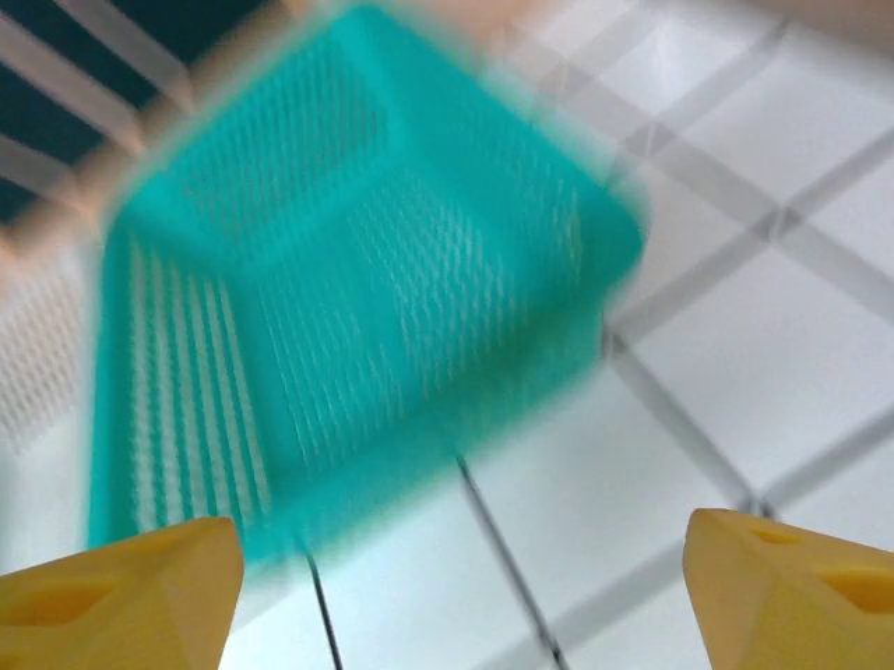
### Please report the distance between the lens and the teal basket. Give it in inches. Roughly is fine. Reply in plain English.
16 inches, roughly.

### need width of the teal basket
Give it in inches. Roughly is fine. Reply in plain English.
Looks like 10 inches.

